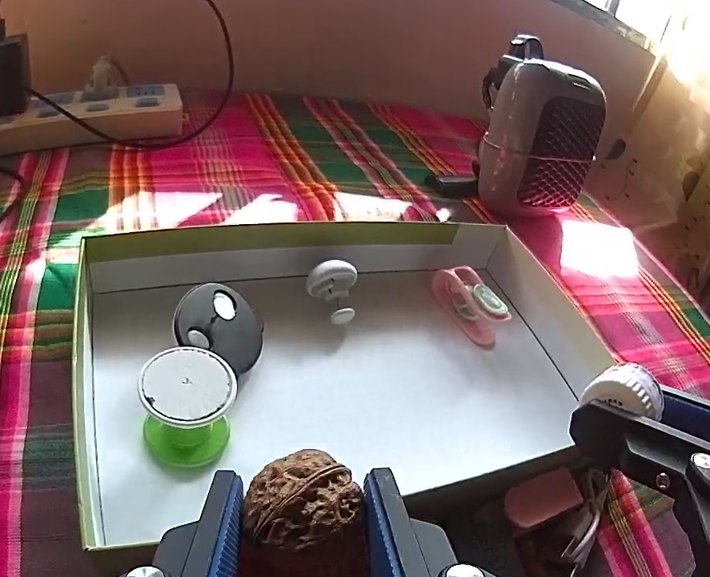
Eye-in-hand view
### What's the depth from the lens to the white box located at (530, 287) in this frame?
280 mm.

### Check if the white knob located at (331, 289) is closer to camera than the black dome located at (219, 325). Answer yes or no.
No.

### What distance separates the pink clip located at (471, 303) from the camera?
256 mm.

